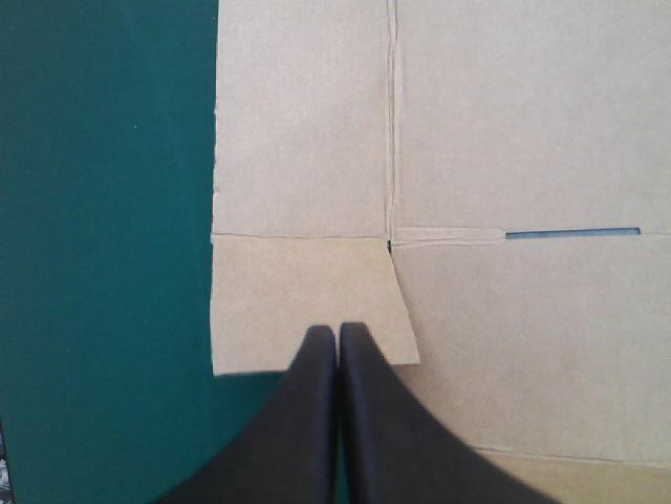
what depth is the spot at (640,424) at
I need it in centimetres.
Around 22.1 cm.
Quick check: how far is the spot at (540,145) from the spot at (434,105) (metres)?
0.055 m or so.
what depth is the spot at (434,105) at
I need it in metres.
The camera is 0.266 m from the spot at (434,105).
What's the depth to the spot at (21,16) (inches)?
About 16.5 in.
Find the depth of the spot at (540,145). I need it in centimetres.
Depth: 25.2 cm.
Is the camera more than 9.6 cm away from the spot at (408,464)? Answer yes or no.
no
